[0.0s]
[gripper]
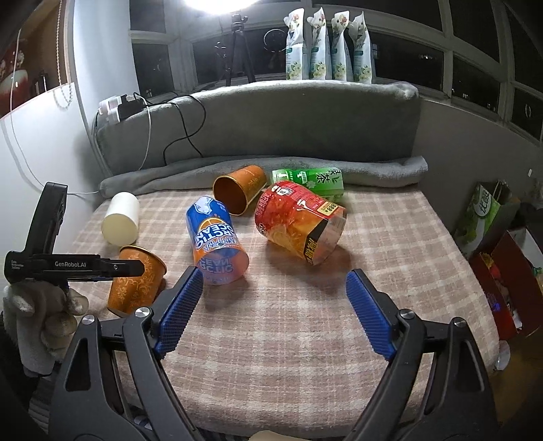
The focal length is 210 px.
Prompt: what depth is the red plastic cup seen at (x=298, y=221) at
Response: 0.229m

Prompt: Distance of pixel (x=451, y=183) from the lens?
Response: 0.413m

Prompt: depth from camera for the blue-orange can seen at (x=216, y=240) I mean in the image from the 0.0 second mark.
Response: 0.226m

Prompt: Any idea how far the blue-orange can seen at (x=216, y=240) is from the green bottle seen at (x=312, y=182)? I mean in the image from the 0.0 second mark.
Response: 0.177m

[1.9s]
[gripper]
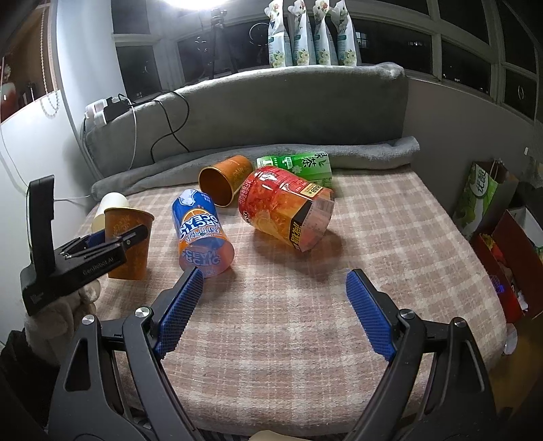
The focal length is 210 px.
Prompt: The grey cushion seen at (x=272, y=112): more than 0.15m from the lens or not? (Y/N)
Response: Y

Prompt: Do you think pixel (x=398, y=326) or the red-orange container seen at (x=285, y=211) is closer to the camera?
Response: Pixel (x=398, y=326)

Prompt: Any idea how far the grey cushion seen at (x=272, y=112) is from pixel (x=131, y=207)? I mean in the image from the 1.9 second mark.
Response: 0.368m

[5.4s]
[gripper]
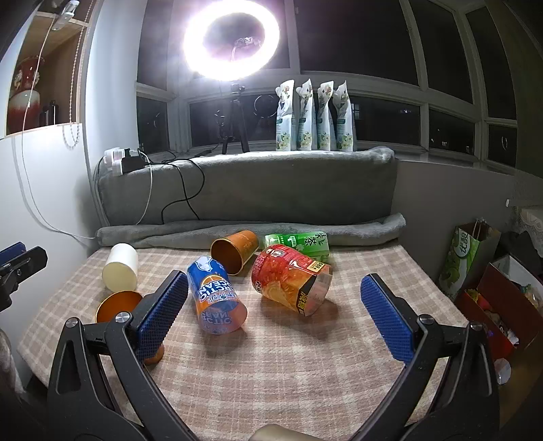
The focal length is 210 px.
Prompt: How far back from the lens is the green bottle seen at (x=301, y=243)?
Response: 0.367m

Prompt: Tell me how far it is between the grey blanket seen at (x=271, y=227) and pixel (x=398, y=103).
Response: 1.259m

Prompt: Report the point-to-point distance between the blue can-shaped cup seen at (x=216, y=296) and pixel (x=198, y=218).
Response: 0.294m

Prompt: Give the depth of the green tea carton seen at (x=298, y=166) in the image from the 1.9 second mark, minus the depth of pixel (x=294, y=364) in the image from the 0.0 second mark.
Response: 0.146m

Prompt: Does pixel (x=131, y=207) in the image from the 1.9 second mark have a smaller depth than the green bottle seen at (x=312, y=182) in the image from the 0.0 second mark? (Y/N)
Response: N

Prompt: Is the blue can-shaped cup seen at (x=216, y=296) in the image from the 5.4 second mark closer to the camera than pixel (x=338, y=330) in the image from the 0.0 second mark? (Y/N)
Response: N

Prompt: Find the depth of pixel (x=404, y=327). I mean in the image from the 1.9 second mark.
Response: 0.063m

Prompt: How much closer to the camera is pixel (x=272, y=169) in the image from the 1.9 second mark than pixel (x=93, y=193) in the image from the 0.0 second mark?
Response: 0.205m

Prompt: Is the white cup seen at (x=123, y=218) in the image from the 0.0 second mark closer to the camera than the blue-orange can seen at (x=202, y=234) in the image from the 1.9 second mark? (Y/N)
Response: N

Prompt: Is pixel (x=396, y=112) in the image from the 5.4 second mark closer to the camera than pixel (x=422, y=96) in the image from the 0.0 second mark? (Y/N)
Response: N

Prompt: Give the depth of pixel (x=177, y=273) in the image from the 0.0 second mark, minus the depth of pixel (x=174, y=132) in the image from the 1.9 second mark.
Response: -0.125m

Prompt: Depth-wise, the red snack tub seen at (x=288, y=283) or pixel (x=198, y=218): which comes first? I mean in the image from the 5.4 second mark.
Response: The red snack tub seen at (x=288, y=283)

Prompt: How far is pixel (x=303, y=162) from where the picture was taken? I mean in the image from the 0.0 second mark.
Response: 0.387m

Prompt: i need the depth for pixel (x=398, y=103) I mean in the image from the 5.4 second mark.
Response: 1.040m

